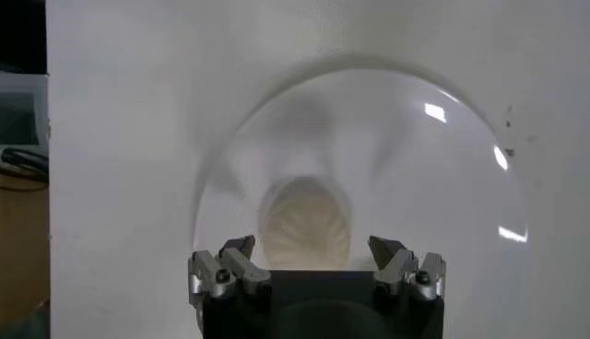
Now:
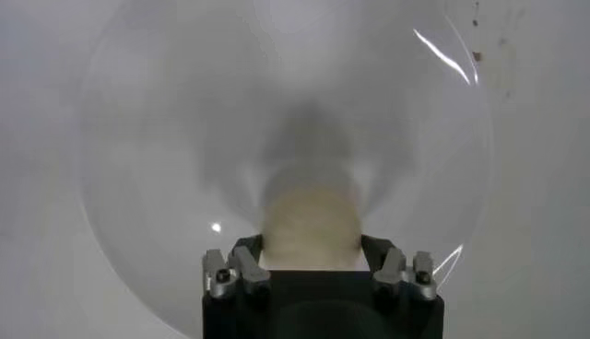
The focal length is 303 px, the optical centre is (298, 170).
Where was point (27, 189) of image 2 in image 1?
[146, 278]
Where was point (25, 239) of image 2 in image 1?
[144, 320]
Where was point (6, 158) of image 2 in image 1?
[130, 252]
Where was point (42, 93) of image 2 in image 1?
[159, 195]
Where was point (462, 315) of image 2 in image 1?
out of view
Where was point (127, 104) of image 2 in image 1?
[230, 203]
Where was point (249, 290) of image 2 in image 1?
on the gripper
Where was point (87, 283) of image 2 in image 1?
out of view
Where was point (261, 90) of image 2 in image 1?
[342, 186]
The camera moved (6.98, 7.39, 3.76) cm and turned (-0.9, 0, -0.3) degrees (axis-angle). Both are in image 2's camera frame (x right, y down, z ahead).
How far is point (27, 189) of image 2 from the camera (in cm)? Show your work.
Match in image 1: (146, 278)
Lens distortion: small
Without the rotation = (146, 278) rotated by (0.9, 0, 0.3) degrees = (146, 272)
Parallax in x = 146 - 27 = 119 px
Pixels from centre = 146 - 298 = -152 px
Depth = (focal length * move right - pixels from centre * move ahead) / parallax = (303 * 6.98 - (-152) * 3.76) / 119 = (2114.94 - (-571.52)) / 119 = 2686.46 / 119 = 22.6 cm
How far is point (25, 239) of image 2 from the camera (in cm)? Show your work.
Match in image 1: (144, 320)
Lens distortion: small
Without the rotation = (144, 320) rotated by (0.9, 0, 0.3) degrees = (144, 313)
Parallax in x = 144 - 25 = 119 px
Pixels from centre = 144 - 298 = -154 px
Depth = (focal length * move right - pixels from centre * move ahead) / parallax = (303 * 6.98 - (-154) * 3.76) / 119 = (2114.94 - (-579.04)) / 119 = 2693.98 / 119 = 22.6 cm
